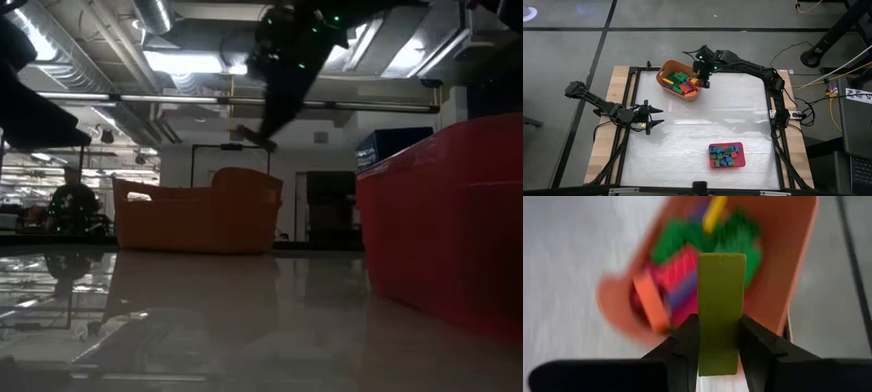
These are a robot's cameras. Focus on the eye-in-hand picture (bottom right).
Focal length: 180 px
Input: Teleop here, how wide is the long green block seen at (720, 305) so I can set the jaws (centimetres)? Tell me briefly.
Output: Roughly 2.3 centimetres.
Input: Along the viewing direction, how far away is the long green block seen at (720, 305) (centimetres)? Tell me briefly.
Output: 9.2 centimetres.
